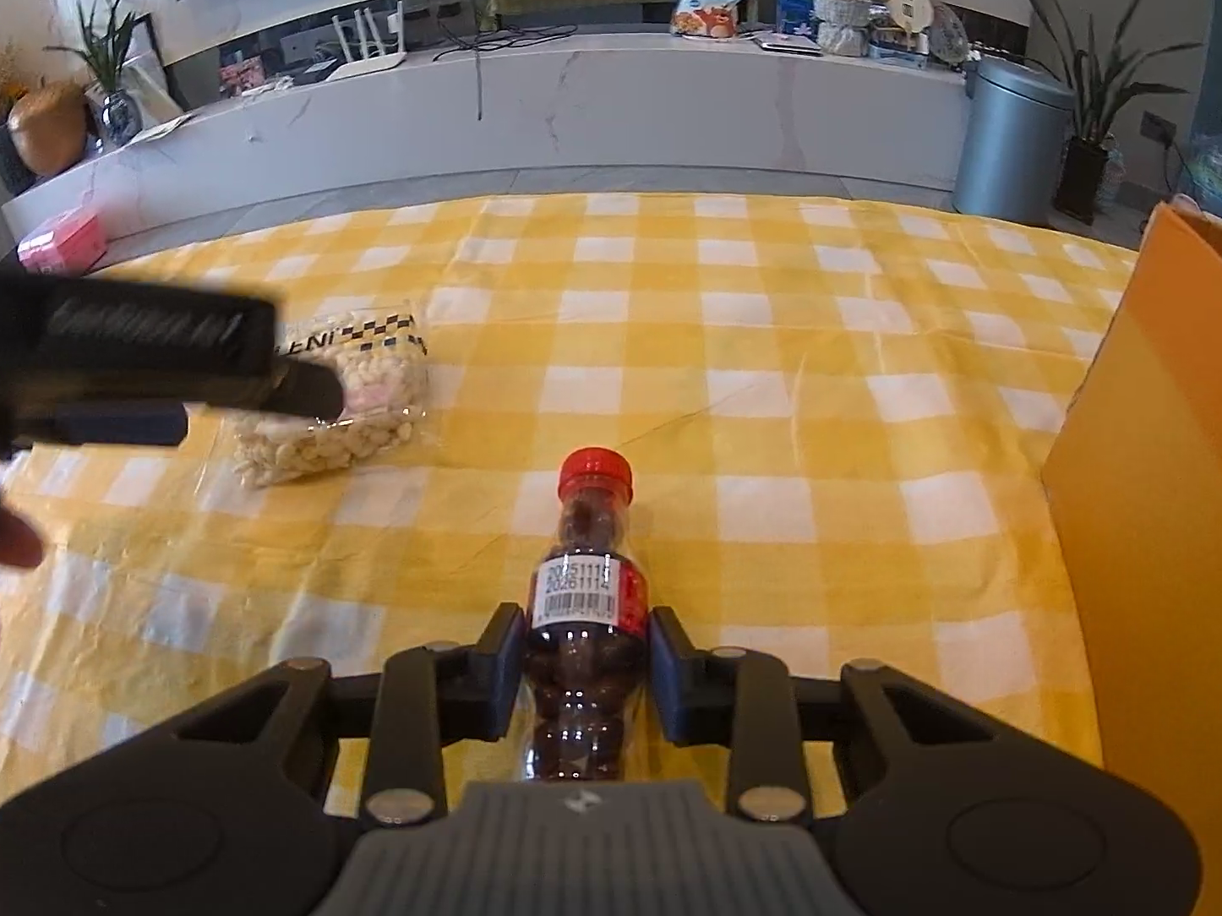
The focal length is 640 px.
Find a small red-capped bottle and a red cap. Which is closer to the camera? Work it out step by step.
Small red-capped bottle: pixel (590, 598), depth ≈ 12.2 cm
Red cap: pixel (590, 461), depth ≈ 15.8 cm
Comparison: 12.2 < 15.8
Closer to the camera: small red-capped bottle
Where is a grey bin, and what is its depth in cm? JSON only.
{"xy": [1022, 106], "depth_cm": 93.5}
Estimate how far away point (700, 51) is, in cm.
116.0
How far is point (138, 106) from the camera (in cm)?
132.0
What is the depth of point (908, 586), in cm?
17.1
